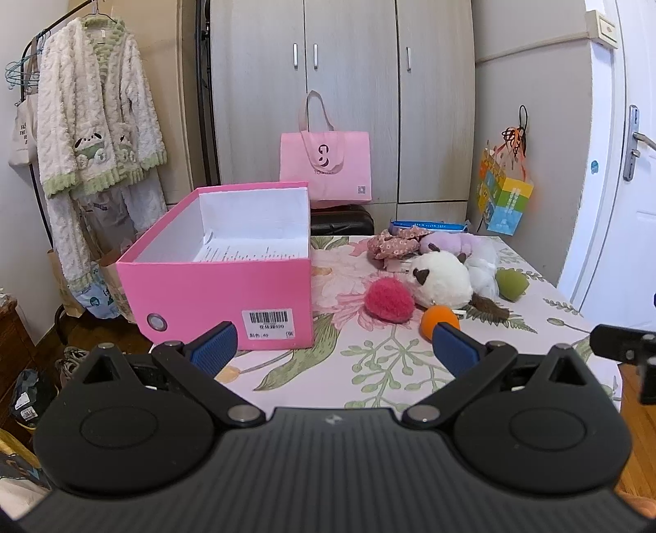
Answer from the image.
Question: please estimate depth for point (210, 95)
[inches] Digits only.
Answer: 40.0

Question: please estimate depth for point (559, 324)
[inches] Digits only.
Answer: 12.5

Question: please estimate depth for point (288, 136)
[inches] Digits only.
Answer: 39.9

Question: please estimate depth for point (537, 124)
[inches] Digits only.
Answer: 28.6

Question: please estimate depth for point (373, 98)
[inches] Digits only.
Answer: 40.5

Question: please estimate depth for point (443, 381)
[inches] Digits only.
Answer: 10.5

